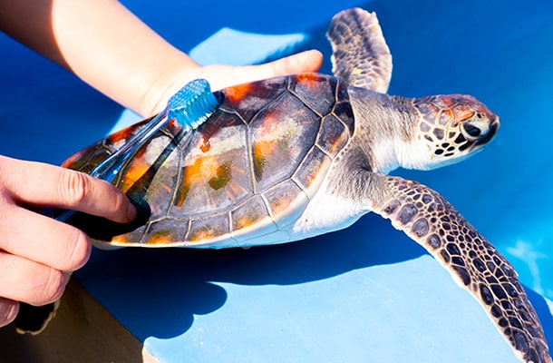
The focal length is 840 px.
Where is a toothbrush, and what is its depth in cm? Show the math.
Location: (175, 108)
Edge pixels: (50, 215), (209, 88)
Apparent span = sqrt((209 - 50)^2 + (215 - 88)^2) = 203 px
Real span ≈ 12.5 cm
Depth = focal length * real span / apparent span = 840 * 12.5 / 203 = 51.7 cm
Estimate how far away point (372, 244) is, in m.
0.558
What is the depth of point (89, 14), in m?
0.624
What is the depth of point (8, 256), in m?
0.458
